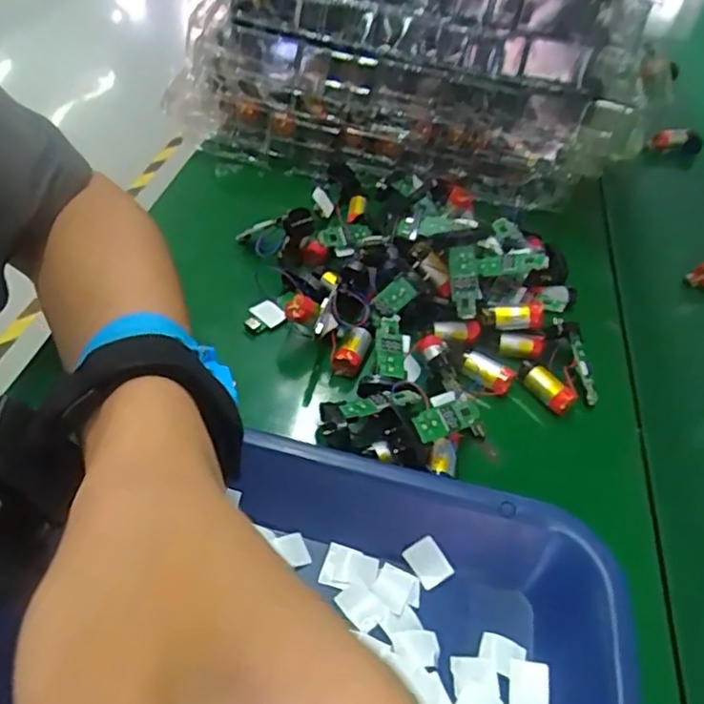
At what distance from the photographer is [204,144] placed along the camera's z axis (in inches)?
19.77

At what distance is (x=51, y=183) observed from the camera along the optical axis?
28.3 cm

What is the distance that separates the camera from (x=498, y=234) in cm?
45.7

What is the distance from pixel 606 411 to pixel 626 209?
1.090ft

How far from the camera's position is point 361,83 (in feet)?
1.494

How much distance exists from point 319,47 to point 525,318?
0.763ft

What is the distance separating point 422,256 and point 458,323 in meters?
0.047

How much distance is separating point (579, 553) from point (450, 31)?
0.331 meters

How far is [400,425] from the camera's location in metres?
0.314

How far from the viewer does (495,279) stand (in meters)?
0.410

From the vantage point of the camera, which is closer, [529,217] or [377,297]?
[377,297]

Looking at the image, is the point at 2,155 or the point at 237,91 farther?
the point at 237,91

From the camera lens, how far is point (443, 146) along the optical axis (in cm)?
48.5

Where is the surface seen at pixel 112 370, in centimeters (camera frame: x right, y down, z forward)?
(-7.0, 0.5, 18.8)

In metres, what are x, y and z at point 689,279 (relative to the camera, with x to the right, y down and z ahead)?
(0.254, -0.054, 0.487)

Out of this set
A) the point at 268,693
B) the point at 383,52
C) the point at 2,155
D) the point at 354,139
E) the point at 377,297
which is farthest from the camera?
the point at 354,139

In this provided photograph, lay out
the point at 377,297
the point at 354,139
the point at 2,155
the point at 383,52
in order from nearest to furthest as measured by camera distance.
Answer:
the point at 2,155, the point at 377,297, the point at 383,52, the point at 354,139

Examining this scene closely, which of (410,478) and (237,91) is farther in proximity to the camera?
(237,91)

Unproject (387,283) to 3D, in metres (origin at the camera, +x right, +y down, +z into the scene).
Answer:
(0.022, -0.042, 0.393)

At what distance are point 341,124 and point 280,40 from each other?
7.1cm

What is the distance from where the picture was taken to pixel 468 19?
411 mm

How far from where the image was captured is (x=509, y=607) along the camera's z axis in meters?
0.294

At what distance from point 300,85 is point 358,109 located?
4.4cm
